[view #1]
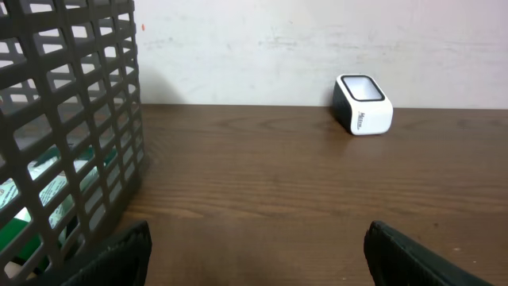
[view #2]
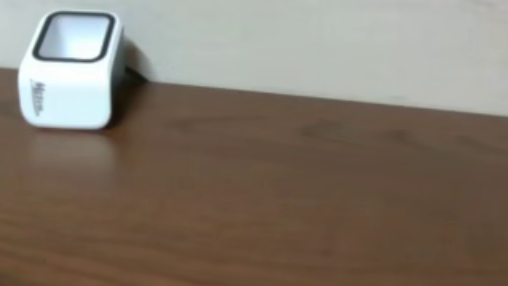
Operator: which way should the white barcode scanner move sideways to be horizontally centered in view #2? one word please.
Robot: right
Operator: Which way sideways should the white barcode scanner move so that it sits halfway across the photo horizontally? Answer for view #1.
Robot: left
